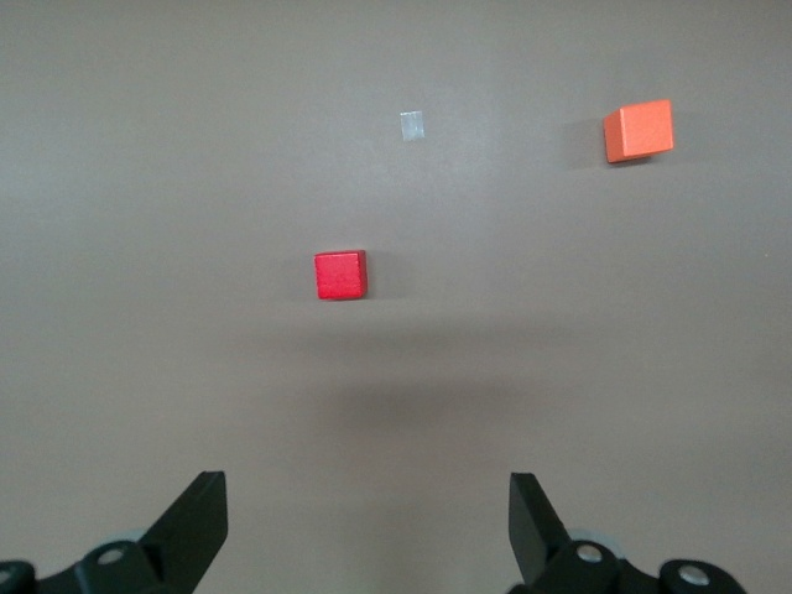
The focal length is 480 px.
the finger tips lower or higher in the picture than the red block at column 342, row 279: lower
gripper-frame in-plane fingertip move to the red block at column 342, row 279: 5 centimeters left and 6 centimeters up
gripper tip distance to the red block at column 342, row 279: 37 centimeters
